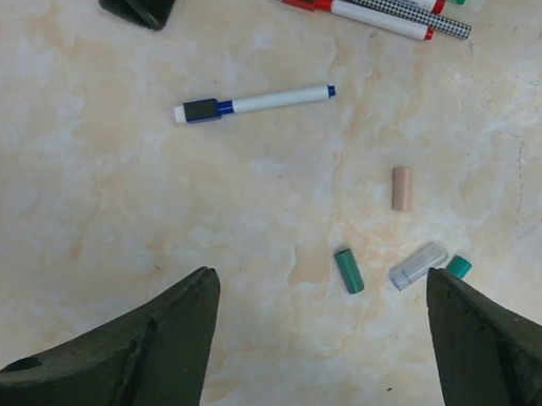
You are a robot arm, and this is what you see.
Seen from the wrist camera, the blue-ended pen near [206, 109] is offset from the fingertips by 0.078 m left.
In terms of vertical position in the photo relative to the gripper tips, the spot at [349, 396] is further down.
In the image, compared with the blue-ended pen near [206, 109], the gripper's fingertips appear lower.
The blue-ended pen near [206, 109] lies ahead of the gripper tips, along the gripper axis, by 0.175 m.
